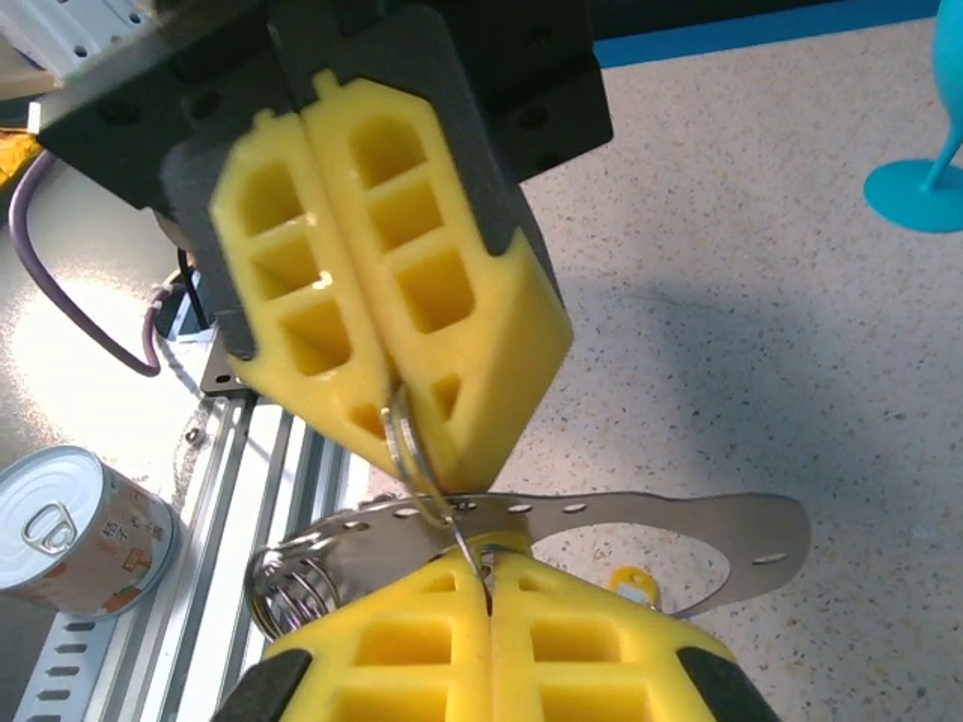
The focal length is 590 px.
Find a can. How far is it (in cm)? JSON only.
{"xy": [88, 540], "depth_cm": 27.9}
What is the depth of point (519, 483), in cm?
32.8
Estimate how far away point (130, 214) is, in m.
0.551
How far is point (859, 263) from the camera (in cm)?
37.6
